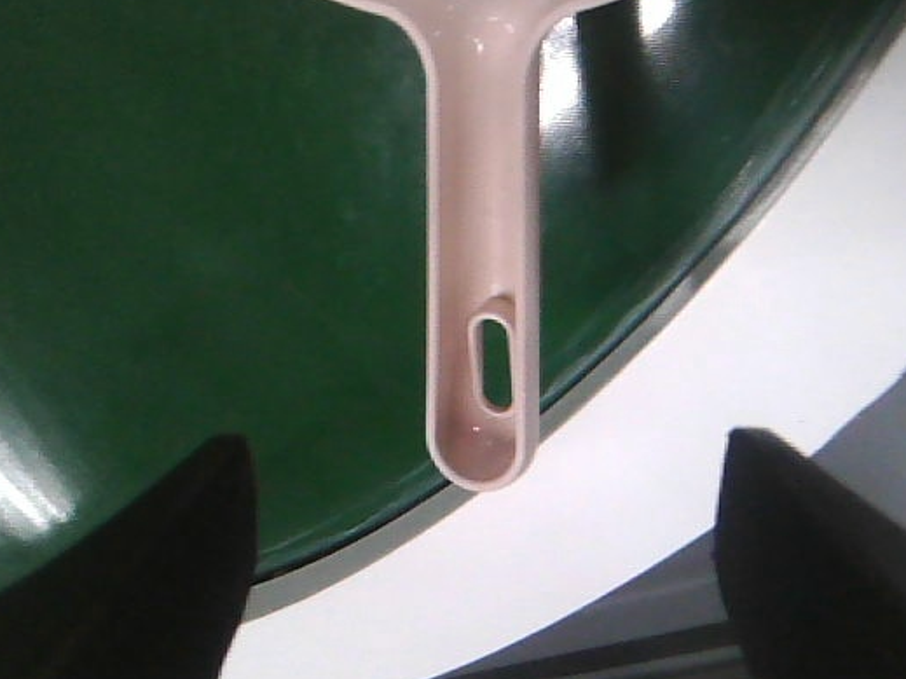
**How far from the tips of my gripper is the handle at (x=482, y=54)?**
Roughly 14.2 cm

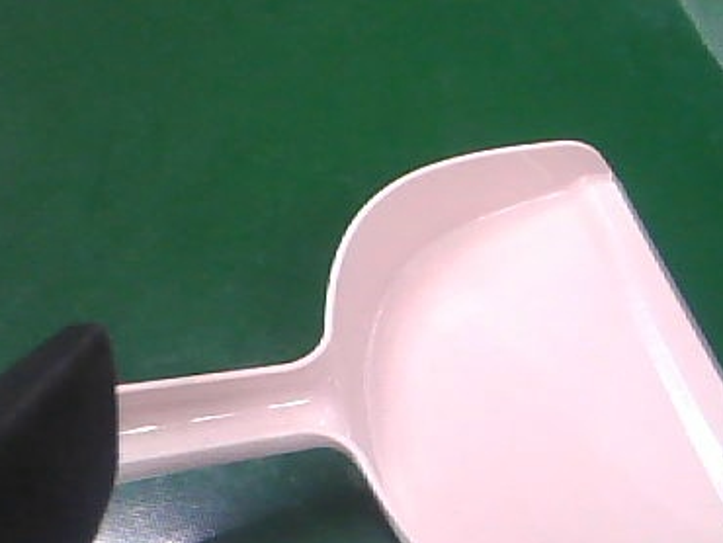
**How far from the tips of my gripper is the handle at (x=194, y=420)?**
Roughly 22.9 cm

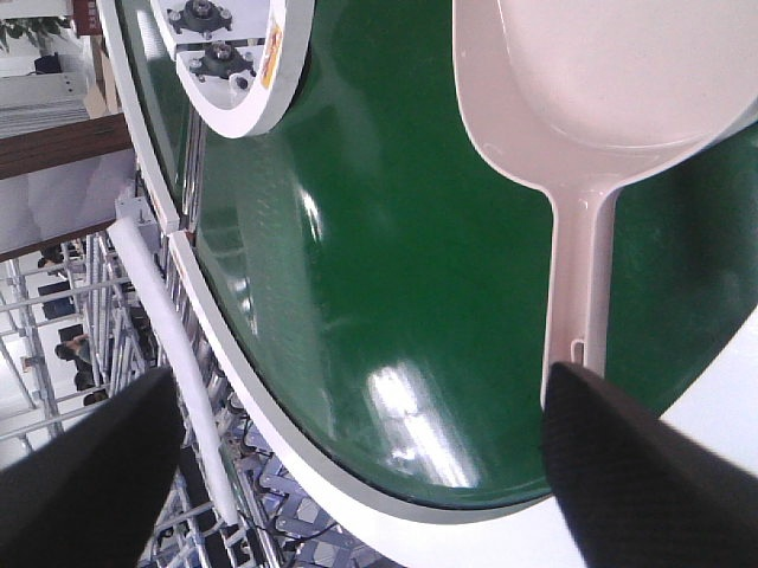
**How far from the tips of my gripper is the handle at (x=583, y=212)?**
Roughly 22.5 cm

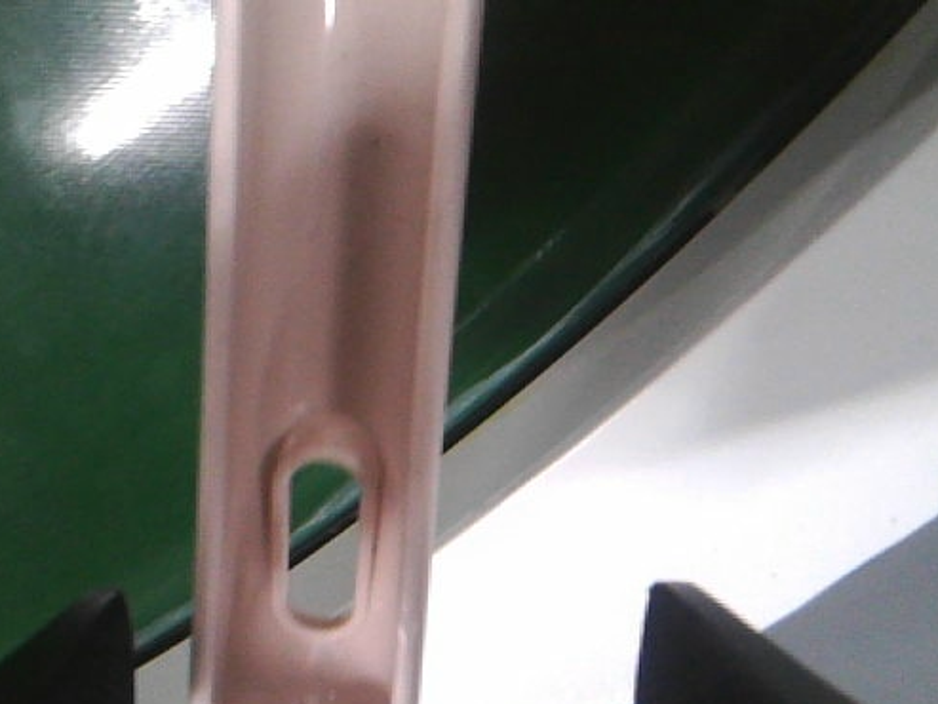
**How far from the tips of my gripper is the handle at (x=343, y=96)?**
Roughly 6.8 cm

